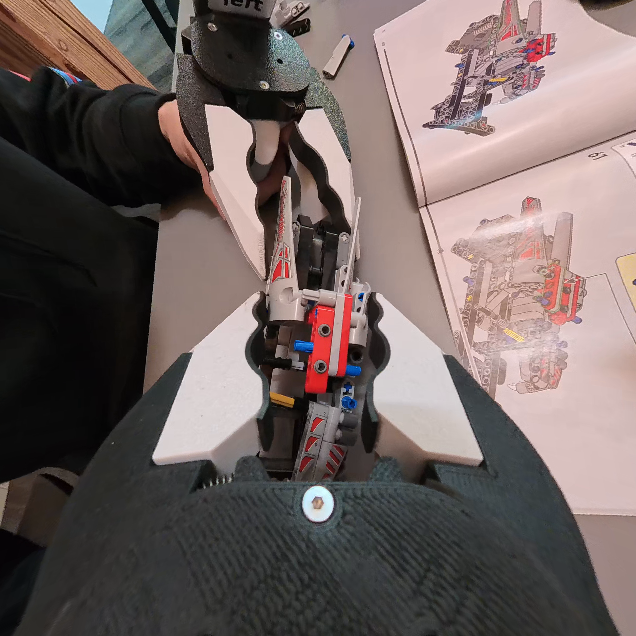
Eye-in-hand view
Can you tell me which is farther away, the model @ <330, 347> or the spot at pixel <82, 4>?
The spot at pixel <82, 4>
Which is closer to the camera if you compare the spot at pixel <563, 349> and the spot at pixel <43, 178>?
The spot at pixel <563, 349>
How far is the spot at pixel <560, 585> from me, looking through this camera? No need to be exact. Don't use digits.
Four centimetres
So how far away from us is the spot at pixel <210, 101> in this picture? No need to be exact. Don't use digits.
Fifteen centimetres
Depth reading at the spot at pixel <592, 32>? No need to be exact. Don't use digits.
Seventeen centimetres
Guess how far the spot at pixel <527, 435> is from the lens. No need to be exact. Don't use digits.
Fifteen centimetres
